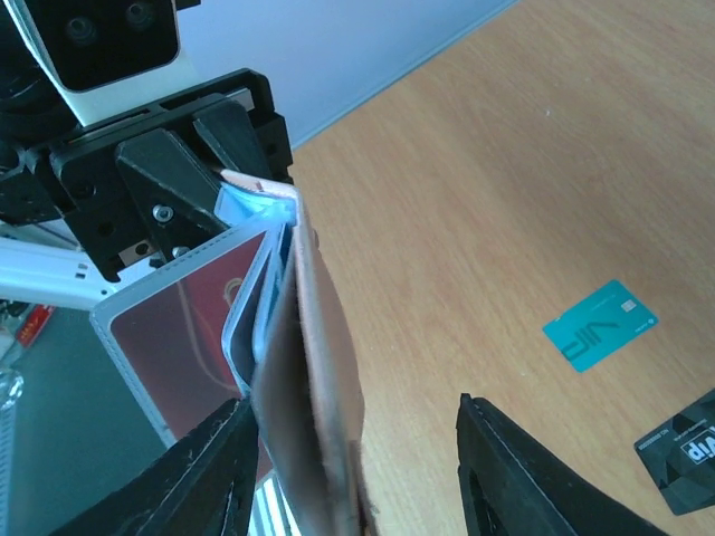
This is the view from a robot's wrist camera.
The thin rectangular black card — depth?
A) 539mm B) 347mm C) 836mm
B)
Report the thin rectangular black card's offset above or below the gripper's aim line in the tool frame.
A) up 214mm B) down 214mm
B)
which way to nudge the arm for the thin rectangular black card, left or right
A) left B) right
B)
